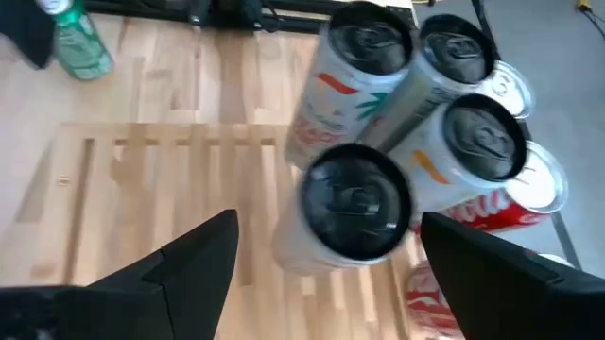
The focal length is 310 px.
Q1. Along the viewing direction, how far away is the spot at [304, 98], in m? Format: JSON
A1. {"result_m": 0.215}

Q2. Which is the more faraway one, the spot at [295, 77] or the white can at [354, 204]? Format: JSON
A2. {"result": "spot at [295, 77]"}

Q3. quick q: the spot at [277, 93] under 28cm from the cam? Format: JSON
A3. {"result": false}

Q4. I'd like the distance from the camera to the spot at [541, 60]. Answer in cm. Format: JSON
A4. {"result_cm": 204.7}

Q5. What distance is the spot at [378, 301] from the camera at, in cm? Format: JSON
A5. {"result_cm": 27.5}

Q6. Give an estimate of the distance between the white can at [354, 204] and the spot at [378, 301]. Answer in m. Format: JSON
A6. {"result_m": 0.189}

